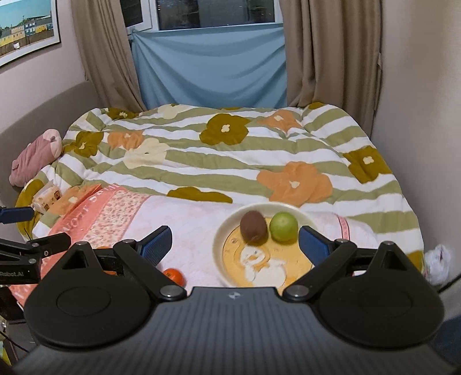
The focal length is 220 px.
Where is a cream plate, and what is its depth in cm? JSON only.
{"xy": [222, 239], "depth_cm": 37.6}
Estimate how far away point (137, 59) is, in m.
1.366
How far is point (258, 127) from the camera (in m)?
0.967
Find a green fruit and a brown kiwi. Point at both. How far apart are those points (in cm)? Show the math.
Green fruit: at (284, 226), depth ≈ 35.1 cm
Brown kiwi: at (253, 226), depth ≈ 36.5 cm
Offset across the image ≈ 5.0 cm
Depth offset = 36.5 - 35.1 = 1.4 cm
Total distance = sqrt(offset across the image^2 + depth offset^2) = sqrt(5.0^2 + 1.4^2) = 5.2 cm
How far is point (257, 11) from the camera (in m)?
1.121
